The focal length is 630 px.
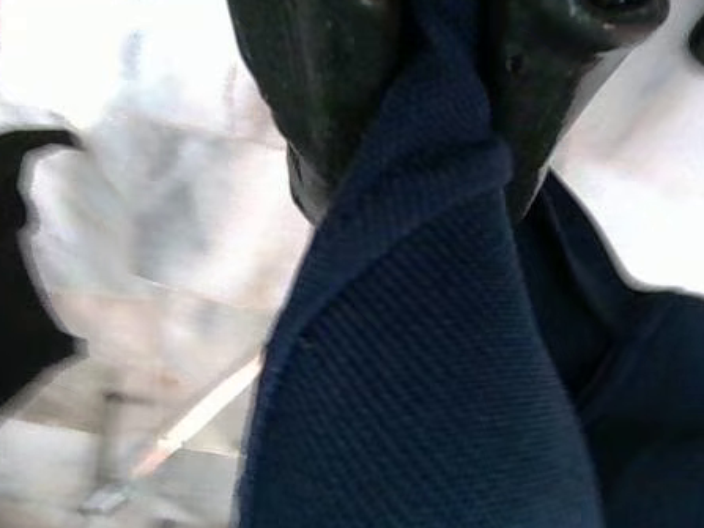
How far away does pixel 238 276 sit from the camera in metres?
0.90

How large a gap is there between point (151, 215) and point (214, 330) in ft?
0.63

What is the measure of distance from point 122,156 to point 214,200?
14.1 cm

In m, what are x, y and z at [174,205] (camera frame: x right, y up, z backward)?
(-0.244, 0.081, -0.881)

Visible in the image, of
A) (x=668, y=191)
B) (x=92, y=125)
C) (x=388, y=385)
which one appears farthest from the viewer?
(x=92, y=125)

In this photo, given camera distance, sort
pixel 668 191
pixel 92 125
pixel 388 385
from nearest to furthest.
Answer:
pixel 388 385
pixel 668 191
pixel 92 125

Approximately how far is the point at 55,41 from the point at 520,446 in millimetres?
911

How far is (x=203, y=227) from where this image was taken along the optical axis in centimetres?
88.5

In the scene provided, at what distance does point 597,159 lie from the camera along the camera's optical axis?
2.399ft

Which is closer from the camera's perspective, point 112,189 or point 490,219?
point 490,219

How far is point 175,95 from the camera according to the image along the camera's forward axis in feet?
2.66

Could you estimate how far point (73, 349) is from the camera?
86.7cm

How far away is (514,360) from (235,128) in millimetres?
788

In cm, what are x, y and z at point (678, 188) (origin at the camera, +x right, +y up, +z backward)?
(38.4, 8.9, -72.0)

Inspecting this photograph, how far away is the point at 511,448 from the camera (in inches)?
2.35

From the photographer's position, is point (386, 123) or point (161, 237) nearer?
point (386, 123)

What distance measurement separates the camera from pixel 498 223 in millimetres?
61

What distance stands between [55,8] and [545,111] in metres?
0.89

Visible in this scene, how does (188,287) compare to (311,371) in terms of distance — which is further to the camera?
(188,287)

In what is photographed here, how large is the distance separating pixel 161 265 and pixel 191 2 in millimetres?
366

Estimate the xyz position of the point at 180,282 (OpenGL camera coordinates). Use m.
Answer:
(-0.249, -0.027, -0.931)

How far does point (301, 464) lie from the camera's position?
0.06 meters

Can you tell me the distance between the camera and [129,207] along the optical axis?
2.949 feet
